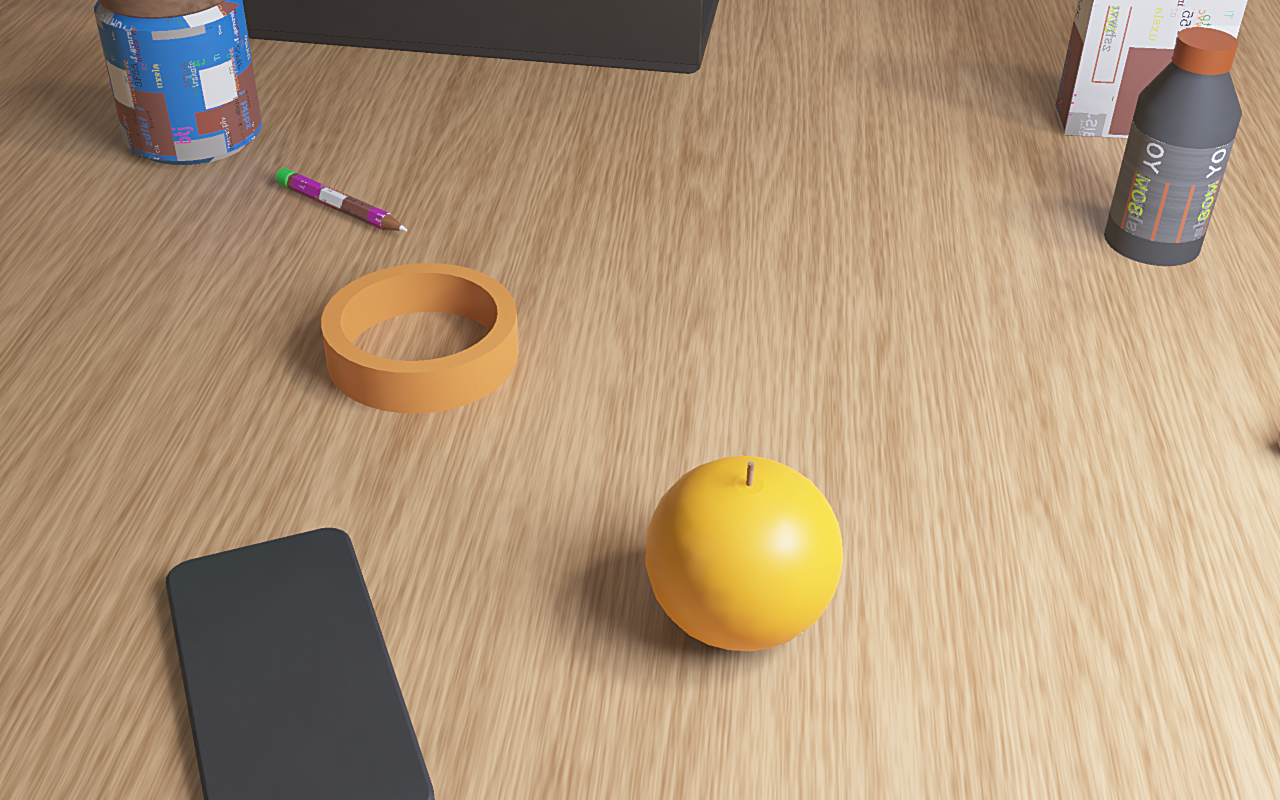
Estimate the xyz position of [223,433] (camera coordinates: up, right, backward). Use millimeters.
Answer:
(-15, -192, -656)

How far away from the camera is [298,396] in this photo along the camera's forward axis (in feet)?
2.23

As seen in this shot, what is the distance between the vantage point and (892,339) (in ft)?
2.38

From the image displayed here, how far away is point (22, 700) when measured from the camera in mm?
530

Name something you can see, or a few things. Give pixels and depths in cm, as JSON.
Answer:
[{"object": "bottle", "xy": [1177, 153], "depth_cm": 74.3}]

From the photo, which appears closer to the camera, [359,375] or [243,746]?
[243,746]

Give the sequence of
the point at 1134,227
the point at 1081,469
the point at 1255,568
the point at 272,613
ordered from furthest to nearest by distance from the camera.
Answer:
the point at 1134,227 → the point at 1081,469 → the point at 1255,568 → the point at 272,613

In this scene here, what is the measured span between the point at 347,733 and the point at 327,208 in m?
0.39

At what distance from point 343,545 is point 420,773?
4.84 inches

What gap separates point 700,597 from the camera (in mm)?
518

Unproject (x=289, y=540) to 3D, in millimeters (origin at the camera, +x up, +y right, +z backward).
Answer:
(-58, -145, -588)

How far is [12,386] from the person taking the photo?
681 millimetres

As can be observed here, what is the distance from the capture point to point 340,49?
0.99 metres

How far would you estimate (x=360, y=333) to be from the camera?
0.72 meters

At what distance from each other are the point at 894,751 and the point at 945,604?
81mm

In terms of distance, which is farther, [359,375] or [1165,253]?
[1165,253]

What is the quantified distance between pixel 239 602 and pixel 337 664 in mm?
54

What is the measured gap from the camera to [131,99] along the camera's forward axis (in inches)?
32.63
